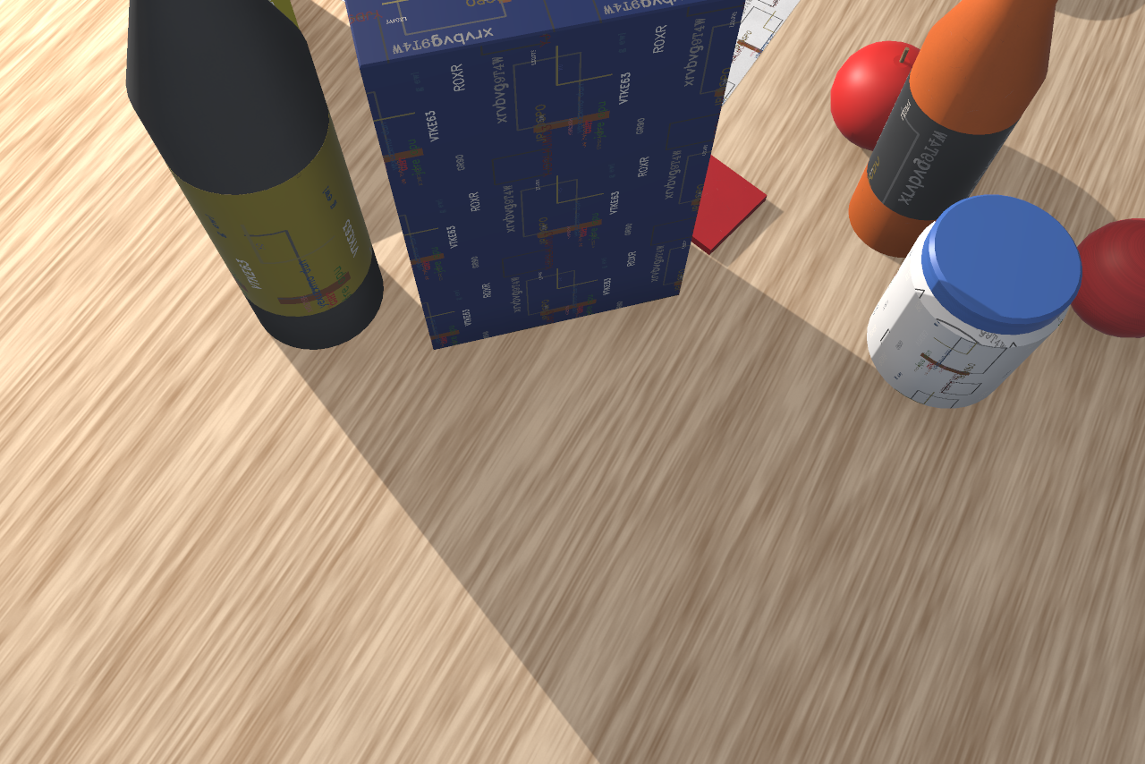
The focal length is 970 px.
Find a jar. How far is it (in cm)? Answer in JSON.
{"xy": [973, 301], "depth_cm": 45.8}
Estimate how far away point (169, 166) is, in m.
0.422
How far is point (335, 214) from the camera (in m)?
0.468
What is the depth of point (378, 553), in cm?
50.7
